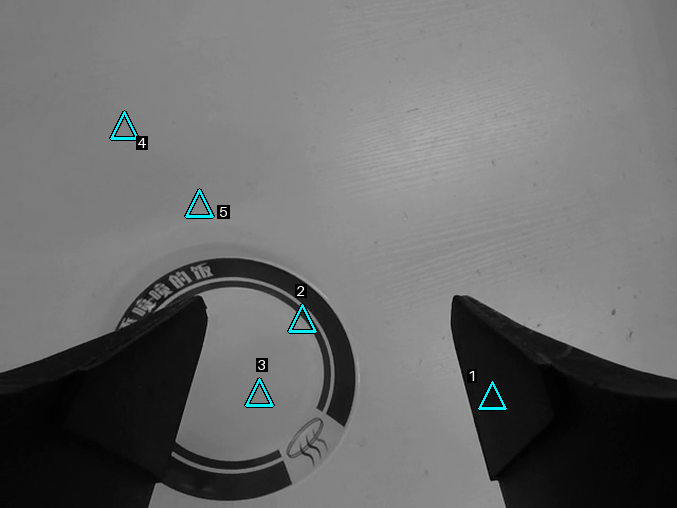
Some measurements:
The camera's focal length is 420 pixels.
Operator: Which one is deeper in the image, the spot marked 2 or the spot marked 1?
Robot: the spot marked 2
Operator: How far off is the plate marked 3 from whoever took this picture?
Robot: about 13.4 in
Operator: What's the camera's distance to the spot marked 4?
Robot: about 12.9 in
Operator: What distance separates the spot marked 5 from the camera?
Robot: about 13.2 in
